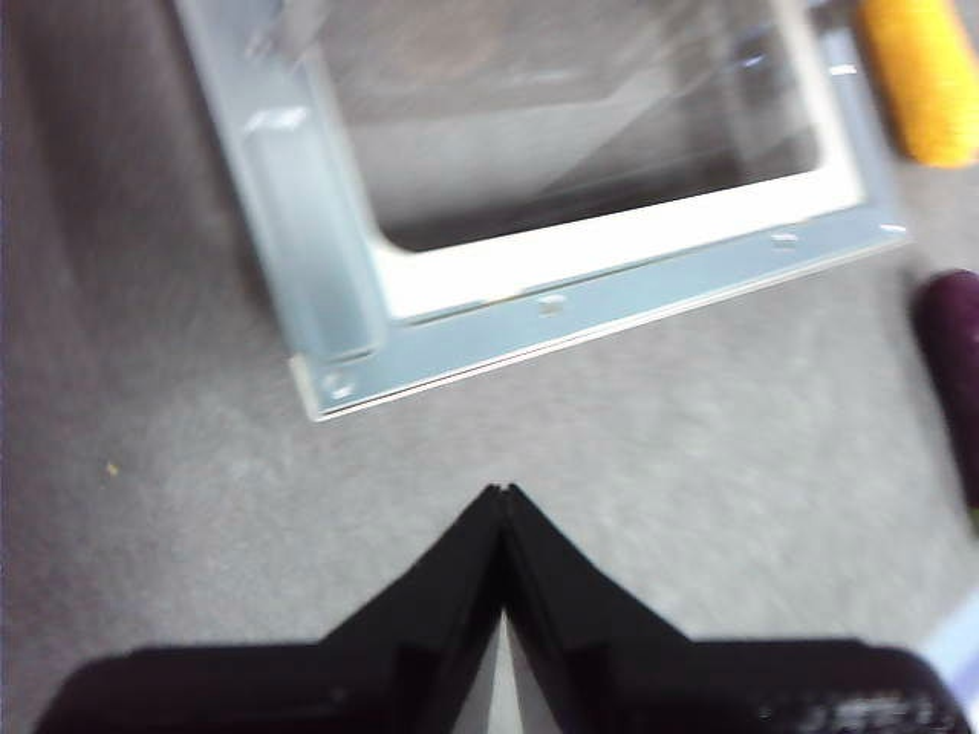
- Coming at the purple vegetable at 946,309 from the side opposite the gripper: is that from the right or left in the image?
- Right.
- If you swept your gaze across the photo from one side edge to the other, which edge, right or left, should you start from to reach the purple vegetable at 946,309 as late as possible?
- Left.
